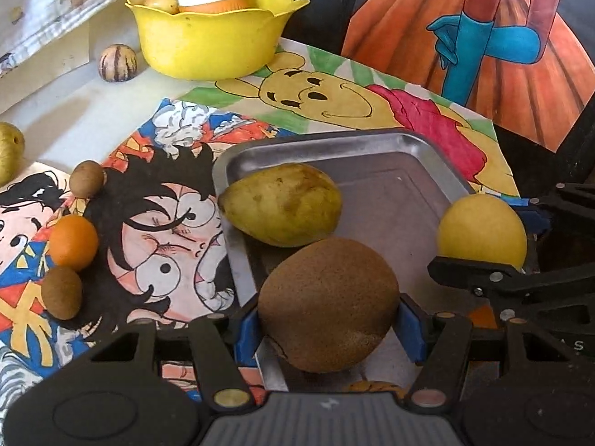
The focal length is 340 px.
- If a plate must go to the right of both the small brown fruit @ (59,286) and the brown kiwi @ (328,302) in the image, which one must it go beside, the brown kiwi or the small brown fruit @ (59,286)?
1. the small brown fruit
2. the brown kiwi
- 2.
- A person faces the camera. To push the small orange fruit @ (72,241) toward the brown kiwi, which way should they slide it, their left or right?
1. right
2. left
- 2.
- Cutting the print down the middle and keeping only the right piece, would you still have most of the yellow lemon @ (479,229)?
1. yes
2. no
- 1.
- Hit the yellow lemon sideways toward the nearest side edge of the frame. Which way is that, right or left?
1. left
2. right
- 2.
- If someone looks at this photo as it is, which side, left or right, should they search for the small orange fruit @ (72,241)?
1. left
2. right
- 1.
- If you scatter-plot the objects' pixel coordinates on matplotlib's default y-up axes without inverting them, which of the brown kiwi or the yellow lemon is plotted lower?
1. the yellow lemon
2. the brown kiwi
- 1.
